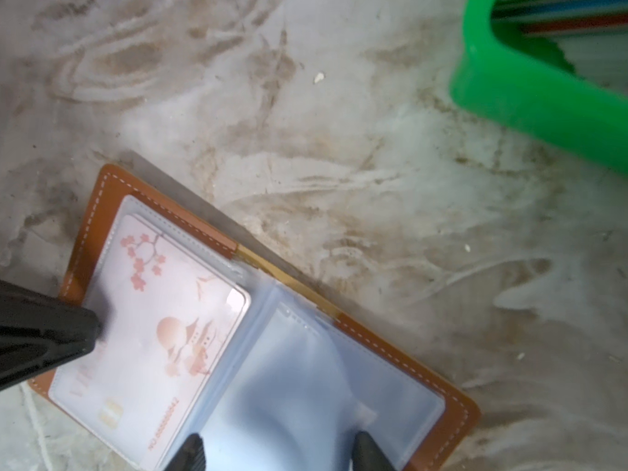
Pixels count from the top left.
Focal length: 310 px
**Tapping the tan card holder @ (458, 406) on its left edge sends it which way, toward the centre or away from the centre of the image?**
Away from the centre.

**Where would you grab the green tray @ (561, 105), its right or left side, to pull it out toward the nearest side edge of the image?**
Right.

**Pushing it away from the image centre, which direction does the tan card holder @ (458, 406) go: left or right?**
Right.

